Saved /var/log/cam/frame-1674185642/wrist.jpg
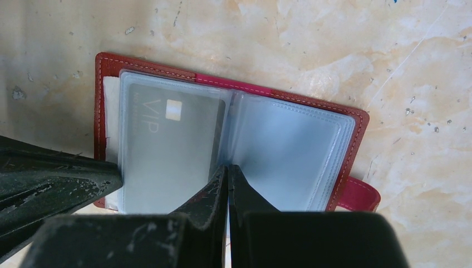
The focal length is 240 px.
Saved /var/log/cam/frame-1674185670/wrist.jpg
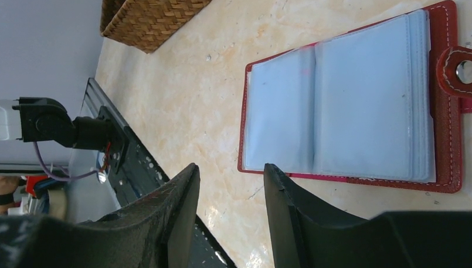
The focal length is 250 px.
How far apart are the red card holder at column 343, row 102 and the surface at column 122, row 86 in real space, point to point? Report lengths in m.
0.471 m

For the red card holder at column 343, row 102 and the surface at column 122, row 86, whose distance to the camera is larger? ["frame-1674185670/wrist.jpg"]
the surface at column 122, row 86

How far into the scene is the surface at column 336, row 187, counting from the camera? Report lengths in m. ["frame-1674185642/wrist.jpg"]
0.150 m

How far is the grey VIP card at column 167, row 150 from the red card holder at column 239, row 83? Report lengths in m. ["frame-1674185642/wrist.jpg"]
0.061 m

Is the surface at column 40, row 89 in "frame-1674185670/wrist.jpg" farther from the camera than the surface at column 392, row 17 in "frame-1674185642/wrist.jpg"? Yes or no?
yes

